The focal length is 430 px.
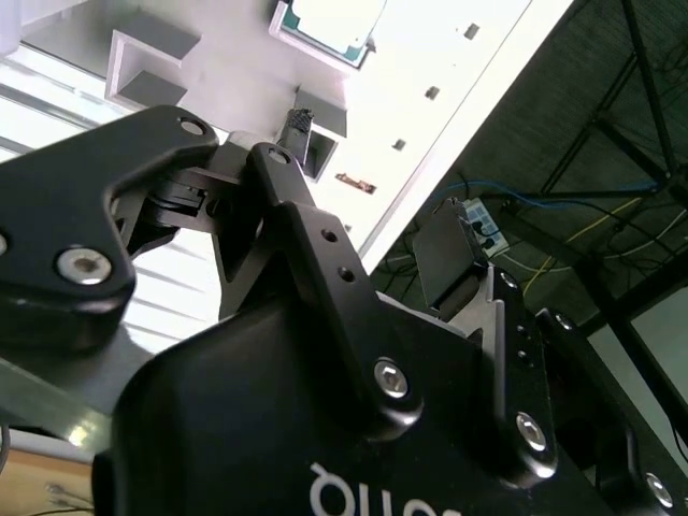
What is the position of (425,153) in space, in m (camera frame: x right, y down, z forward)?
(0.058, -0.072, 0.296)

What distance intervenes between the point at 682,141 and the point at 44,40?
144.4 centimetres

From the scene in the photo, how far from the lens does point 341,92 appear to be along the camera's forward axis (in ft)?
0.862

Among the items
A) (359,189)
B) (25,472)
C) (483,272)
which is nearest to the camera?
(483,272)

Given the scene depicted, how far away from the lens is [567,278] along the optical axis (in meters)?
1.481

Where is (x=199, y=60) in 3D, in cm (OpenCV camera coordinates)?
(-8.3, -11.5, 24.8)

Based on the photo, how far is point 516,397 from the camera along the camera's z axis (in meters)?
0.081

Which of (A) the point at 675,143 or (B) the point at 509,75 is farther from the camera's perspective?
(A) the point at 675,143

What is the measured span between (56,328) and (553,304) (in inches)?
67.99

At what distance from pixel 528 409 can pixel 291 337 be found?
1.85 inches

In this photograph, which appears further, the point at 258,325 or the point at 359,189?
the point at 359,189

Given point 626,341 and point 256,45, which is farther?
point 626,341

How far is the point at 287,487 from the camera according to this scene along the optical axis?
0.056 meters

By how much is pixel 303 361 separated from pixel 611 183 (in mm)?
1425

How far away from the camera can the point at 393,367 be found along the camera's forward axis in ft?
0.235

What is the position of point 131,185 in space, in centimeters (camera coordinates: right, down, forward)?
(-4.0, -1.4, 8.1)

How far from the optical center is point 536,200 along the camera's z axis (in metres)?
1.189

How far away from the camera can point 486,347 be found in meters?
0.097

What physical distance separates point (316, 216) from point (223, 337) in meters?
0.036

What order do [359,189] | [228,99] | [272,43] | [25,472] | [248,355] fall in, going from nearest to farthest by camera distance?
[248,355]
[272,43]
[228,99]
[359,189]
[25,472]

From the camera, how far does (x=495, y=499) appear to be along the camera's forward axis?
0.228ft

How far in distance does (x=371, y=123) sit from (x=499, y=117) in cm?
96.5

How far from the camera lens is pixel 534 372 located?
0.092 meters
